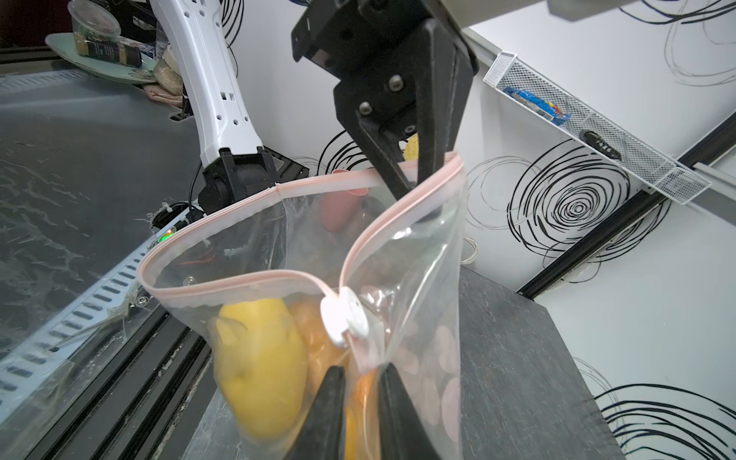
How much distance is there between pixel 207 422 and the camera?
25.6 centimetres

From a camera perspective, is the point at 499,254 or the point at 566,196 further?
the point at 499,254

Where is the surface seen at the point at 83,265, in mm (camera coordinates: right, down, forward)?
(-321, 39, 297)

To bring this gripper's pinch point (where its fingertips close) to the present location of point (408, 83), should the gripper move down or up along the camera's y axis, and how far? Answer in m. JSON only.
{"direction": "up", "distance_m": 0.116}

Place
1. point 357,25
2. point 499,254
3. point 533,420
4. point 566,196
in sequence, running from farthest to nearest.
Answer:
point 499,254 → point 566,196 → point 533,420 → point 357,25

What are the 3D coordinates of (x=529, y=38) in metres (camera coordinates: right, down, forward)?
(0.305, -0.322, 0.465)

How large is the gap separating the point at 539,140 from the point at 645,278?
36.7cm

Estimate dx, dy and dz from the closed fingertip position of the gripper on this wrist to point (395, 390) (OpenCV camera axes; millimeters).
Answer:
(9, -6, -19)

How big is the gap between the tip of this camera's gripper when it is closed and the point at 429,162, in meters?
0.089

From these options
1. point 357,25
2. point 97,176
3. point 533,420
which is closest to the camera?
point 357,25

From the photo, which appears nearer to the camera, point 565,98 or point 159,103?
point 565,98

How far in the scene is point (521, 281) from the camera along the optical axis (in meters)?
0.764

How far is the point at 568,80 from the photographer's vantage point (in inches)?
19.31

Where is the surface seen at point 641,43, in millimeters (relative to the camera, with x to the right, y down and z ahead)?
(494, -305, 452)

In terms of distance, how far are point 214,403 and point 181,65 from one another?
1.169 feet

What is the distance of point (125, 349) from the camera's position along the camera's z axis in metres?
0.265

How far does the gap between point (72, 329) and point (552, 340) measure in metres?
0.852

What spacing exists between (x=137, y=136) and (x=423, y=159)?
1.900ft

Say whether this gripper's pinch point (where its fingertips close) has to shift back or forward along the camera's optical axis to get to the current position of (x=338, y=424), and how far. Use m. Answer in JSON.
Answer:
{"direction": "back", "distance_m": 0.028}

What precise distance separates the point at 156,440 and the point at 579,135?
719 millimetres

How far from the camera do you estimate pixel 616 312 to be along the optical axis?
58.2 cm

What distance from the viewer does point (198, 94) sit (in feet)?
0.980

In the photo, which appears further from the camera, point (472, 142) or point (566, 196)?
point (566, 196)

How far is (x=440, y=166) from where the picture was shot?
12.2 centimetres

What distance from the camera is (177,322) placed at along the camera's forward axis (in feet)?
0.993

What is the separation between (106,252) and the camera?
1.040 feet

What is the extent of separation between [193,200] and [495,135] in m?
0.614
